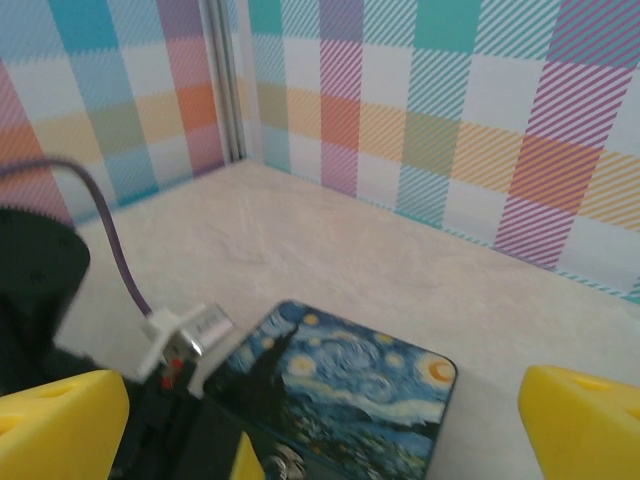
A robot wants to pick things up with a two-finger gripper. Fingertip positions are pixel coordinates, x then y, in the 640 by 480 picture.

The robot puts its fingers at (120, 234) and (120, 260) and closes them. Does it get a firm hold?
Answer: No

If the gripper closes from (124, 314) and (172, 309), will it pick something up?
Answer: No

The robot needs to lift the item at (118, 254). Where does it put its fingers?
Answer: [[118, 292], [143, 283]]

